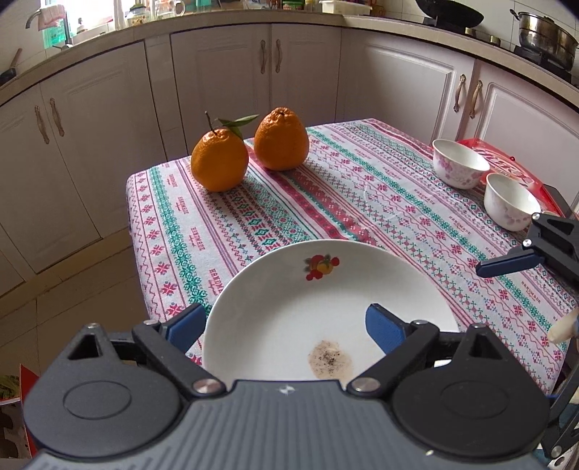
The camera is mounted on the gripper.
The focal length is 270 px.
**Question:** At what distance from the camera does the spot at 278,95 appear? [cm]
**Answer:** The spot at 278,95 sits about 100.4 centimetres away.

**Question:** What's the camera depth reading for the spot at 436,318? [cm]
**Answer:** It's roughly 18.0 centimetres from the lens.

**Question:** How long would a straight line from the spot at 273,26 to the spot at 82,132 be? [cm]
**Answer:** Estimated: 77.8 centimetres.

